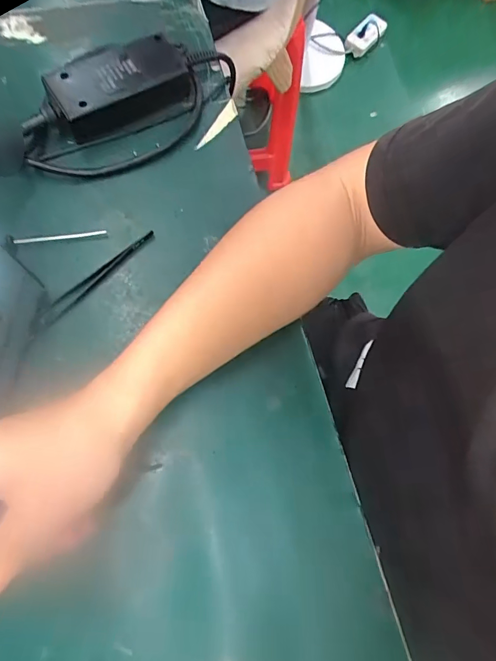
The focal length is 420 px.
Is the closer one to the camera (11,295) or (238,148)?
(11,295)

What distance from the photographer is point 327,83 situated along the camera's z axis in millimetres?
1324

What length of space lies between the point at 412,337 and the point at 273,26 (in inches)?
26.72

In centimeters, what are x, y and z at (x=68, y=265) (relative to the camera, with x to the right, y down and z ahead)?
(-14.6, -5.3, 34.0)

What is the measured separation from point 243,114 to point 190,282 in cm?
118.0

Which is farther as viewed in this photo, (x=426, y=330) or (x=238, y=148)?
(x=238, y=148)

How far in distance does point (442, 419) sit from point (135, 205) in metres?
0.307

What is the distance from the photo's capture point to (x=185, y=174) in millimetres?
378

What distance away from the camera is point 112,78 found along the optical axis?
0.355 m

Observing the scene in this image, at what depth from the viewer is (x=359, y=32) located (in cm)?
136.4

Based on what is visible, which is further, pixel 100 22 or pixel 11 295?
pixel 100 22

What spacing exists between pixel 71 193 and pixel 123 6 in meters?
0.214

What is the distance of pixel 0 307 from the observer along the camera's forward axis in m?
0.269

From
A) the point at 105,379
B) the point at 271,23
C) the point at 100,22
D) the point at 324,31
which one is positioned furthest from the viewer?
the point at 324,31

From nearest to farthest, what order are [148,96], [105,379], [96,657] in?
[105,379], [96,657], [148,96]

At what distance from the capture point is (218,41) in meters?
0.736

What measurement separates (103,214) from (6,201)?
0.269 feet

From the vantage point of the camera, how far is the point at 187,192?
0.376 metres

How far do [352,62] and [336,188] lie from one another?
133.0 cm

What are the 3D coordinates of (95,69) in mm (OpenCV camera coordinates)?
(-129, -221, 354)

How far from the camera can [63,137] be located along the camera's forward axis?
0.366m

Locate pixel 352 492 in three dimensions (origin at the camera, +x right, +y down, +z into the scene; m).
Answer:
(0.079, 0.122, 0.316)

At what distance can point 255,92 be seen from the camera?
1190 mm
